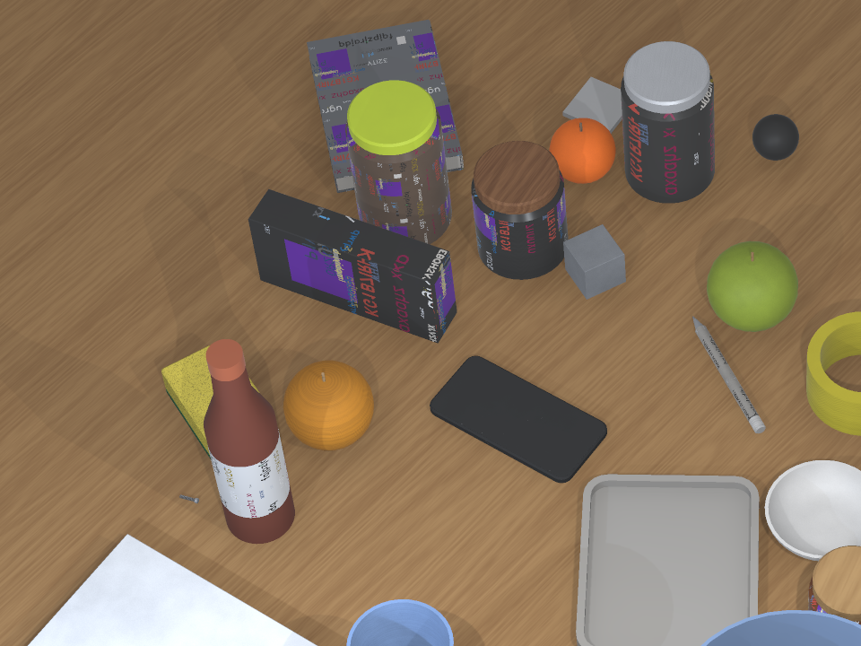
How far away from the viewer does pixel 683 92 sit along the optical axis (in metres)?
2.744

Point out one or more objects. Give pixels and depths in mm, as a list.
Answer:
- bottle (246, 450): 2550 mm
- pen (729, 377): 2711 mm

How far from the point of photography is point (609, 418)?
270.7cm

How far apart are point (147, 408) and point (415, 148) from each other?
1.086 feet

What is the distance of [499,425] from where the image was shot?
270.2cm

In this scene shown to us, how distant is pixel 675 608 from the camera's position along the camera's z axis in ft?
8.466

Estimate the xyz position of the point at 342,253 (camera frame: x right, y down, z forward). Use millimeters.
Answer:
(-78, -61, 2733)

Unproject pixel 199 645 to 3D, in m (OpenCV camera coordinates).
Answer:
(-0.191, 0.266, 2.569)

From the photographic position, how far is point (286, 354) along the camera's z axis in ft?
9.118

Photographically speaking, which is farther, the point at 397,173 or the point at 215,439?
the point at 397,173

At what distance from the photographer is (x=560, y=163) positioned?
2.841 m

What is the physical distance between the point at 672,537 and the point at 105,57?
2.579ft

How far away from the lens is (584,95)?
2.930 metres

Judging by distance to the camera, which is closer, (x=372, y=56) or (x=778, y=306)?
(x=778, y=306)

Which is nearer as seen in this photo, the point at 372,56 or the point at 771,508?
the point at 771,508

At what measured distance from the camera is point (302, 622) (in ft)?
8.551

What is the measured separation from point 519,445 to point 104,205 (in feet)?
1.602

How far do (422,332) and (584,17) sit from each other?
41.0 centimetres
